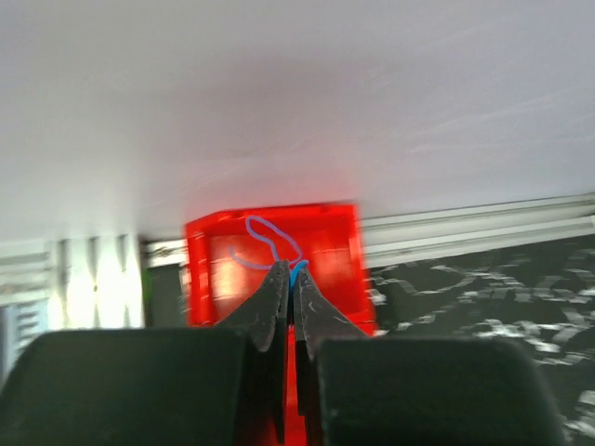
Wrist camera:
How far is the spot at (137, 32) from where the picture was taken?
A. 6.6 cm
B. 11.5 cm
B. 11.5 cm
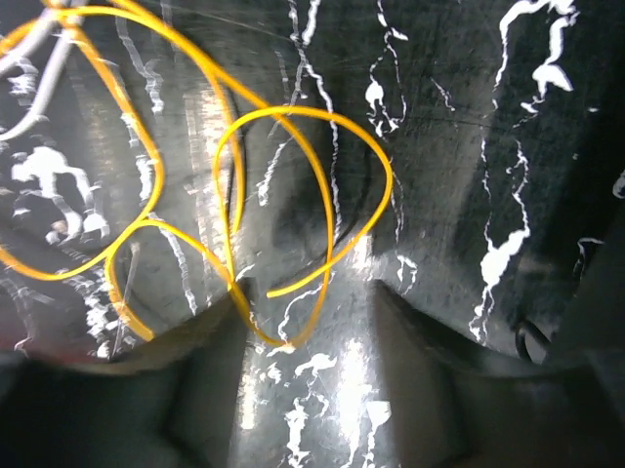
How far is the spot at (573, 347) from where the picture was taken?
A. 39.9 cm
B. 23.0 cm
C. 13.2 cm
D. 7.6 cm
C. 13.2 cm
